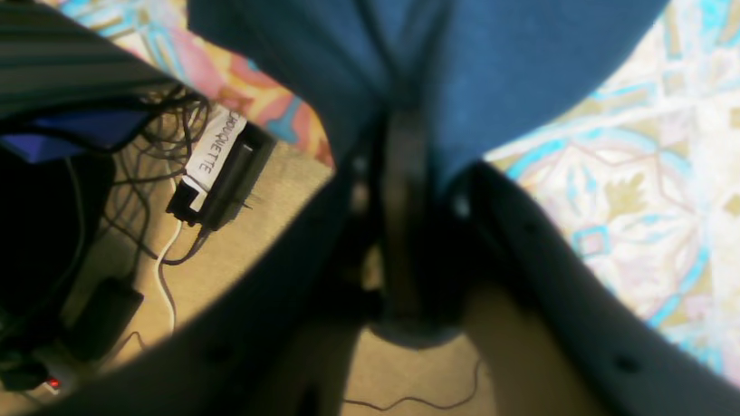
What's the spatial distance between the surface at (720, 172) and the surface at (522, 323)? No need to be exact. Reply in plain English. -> approx 15 cm
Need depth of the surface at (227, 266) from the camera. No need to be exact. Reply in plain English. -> Estimated at 106 cm.
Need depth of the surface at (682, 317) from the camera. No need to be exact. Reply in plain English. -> About 19 cm from the camera.
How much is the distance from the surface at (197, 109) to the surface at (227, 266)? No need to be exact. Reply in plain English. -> Estimated: 33 cm.
